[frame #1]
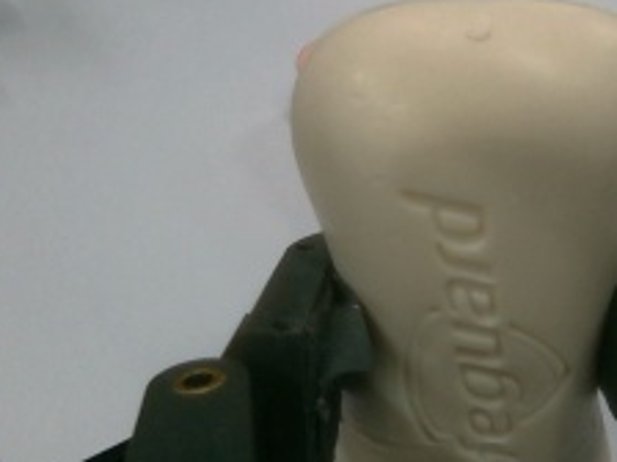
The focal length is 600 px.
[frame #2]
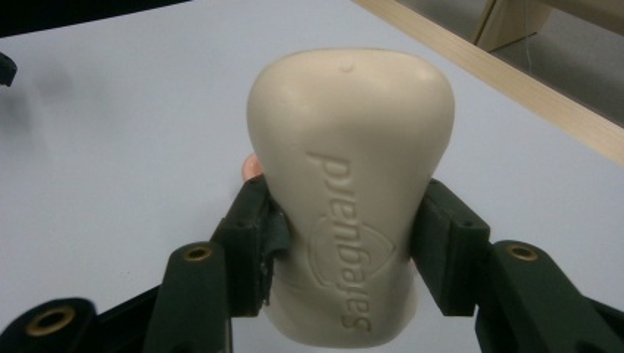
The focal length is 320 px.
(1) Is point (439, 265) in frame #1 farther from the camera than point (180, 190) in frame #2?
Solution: No
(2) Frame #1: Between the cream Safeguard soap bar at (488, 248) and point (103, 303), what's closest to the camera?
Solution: The cream Safeguard soap bar at (488, 248)
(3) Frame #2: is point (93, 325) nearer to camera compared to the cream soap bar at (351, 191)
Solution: Yes
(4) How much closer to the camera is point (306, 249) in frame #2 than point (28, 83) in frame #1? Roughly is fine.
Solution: 29 cm
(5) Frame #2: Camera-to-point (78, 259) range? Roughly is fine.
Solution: 21 cm
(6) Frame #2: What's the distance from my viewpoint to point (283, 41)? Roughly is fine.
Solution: 38 cm
